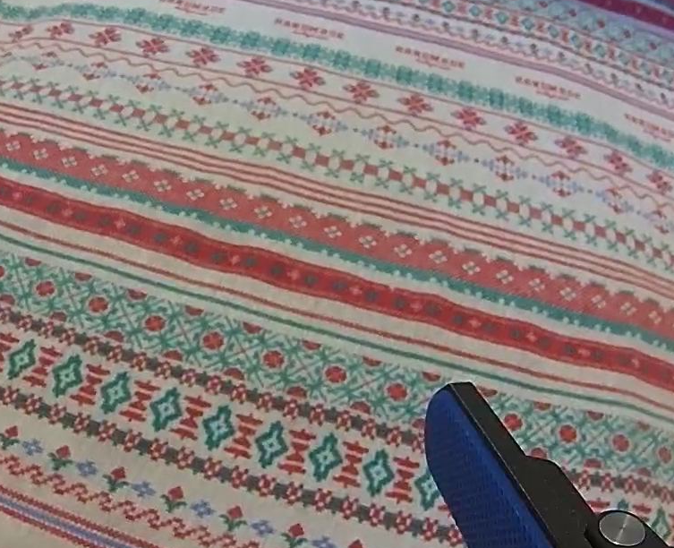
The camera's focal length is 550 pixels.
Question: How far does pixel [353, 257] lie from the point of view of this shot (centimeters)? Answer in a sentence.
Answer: I'd estimate 24.2 cm.

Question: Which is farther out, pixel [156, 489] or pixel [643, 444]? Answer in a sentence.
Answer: I'd go with pixel [643, 444].

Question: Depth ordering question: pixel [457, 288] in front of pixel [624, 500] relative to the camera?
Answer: No

